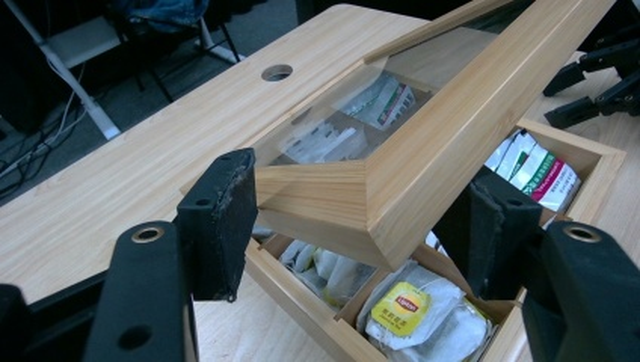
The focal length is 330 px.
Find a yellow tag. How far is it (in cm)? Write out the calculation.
Pixel: (399, 312)
Endpoints: (385, 296), (420, 321)
Apparent span = √((420 − 385)² + (321 − 296)²) = 43 px
Real span ≈ 2.4 cm
Depth = focal length × real span ÷ apparent span = 330 × 2.4 ÷ 43 = 18.4 cm
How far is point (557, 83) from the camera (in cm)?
37.2
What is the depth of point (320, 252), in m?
0.226
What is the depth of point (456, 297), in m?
0.193
